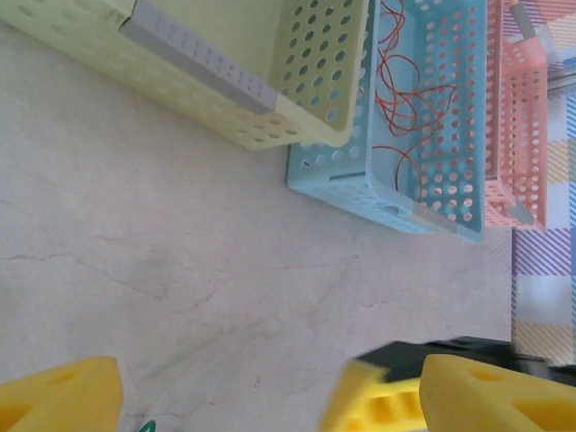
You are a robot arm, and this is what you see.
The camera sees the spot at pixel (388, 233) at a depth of 17.3 inches.
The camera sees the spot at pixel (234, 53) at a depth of 11.7 inches.
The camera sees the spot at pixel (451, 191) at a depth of 17.2 inches.
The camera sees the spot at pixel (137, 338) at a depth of 9.1 inches.
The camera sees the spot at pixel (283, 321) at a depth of 12.5 inches.
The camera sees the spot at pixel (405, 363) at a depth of 6.8 inches.
